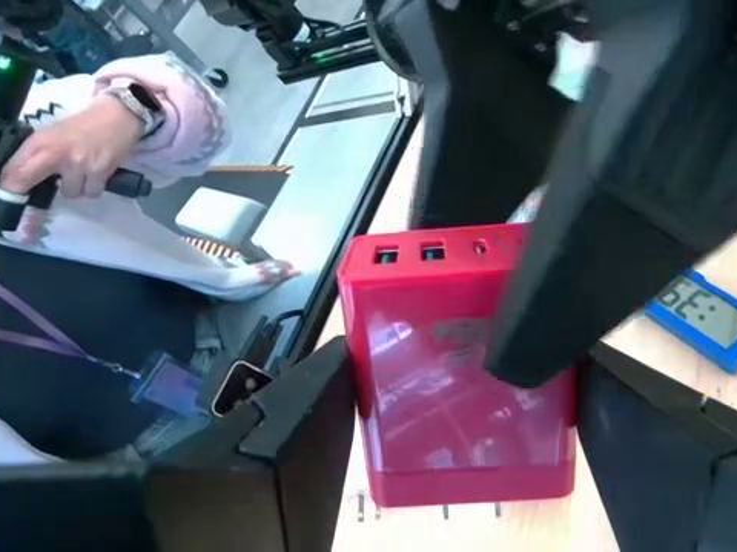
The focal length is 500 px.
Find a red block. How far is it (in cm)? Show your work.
Position in the image: (465, 436)
Edges: (447, 228), (471, 501)
Size in pixels = sqrt((471 - 447)^2 + (501 - 228)^2) = 274 px
True size ≈ 5.7 cm
Distance from the camera = focal length * true size / size in pixels = 500 * 5.7 / 274 = 10.4 cm
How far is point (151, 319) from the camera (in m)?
0.884
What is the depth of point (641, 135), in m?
0.061
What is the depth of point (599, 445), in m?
0.090
